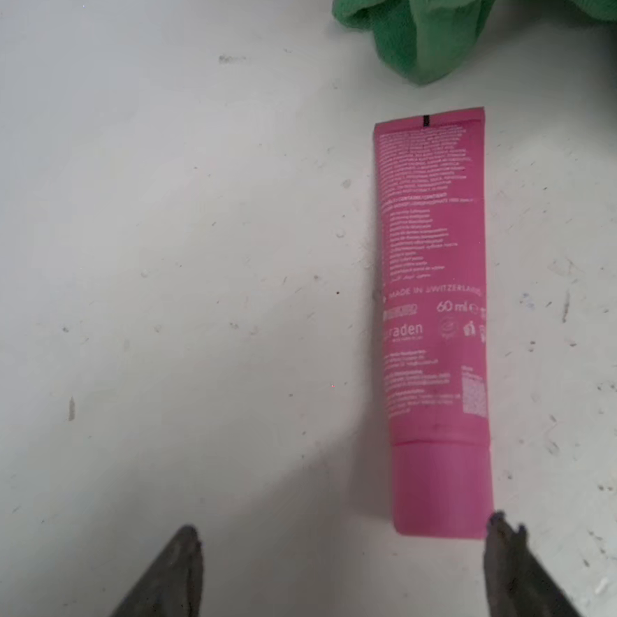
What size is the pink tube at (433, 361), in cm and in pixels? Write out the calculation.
Physical size: about 14.6 cm
Endpoints: (428, 116), (438, 537)
Size in pixels = sqrt((438 - 428)^2 + (537 - 116)^2) = 421 px
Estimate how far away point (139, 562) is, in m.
0.158
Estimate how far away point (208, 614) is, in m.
0.150
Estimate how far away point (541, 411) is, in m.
0.154
